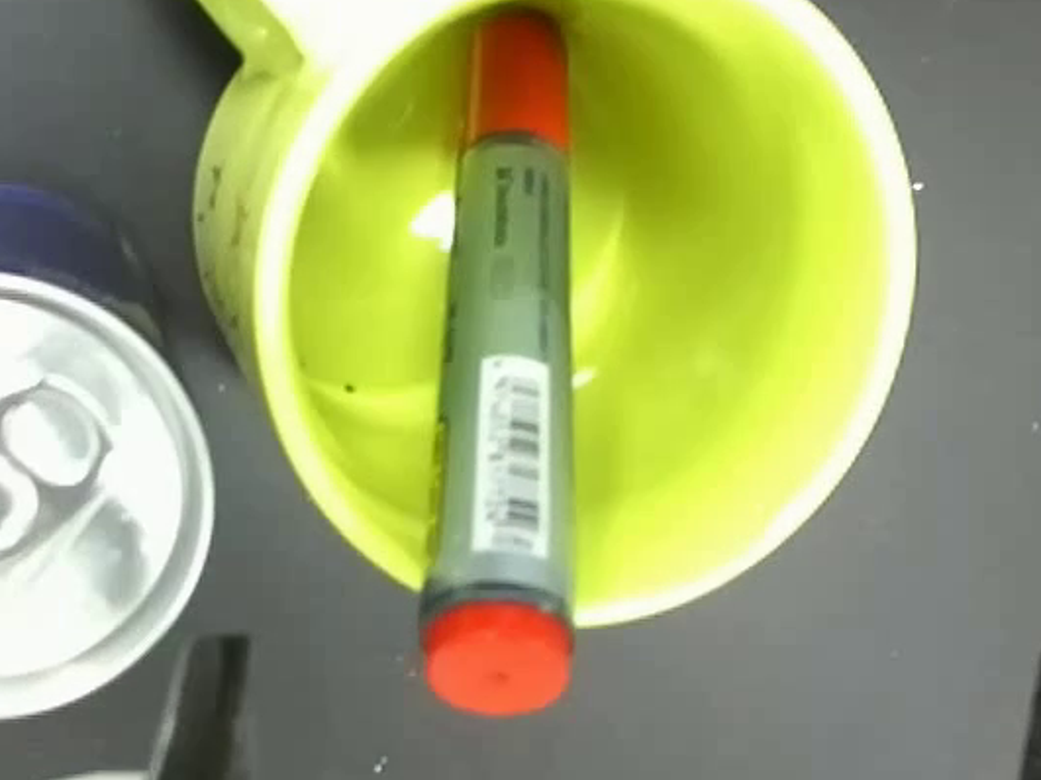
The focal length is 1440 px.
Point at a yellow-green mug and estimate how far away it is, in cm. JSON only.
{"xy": [767, 285], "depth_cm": 20.9}
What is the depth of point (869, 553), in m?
0.312
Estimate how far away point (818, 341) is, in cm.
19.7
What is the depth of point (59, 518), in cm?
16.3
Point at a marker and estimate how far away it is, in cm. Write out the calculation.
Location: (514, 263)
Opposite edges: (444, 363), (571, 363)
Apparent span = 571 - 444 = 127 px
Physical span: about 1.6 cm
Depth = focal length * physical span / apparent span = 1440 * 1.6 / 127 = 18.1 cm
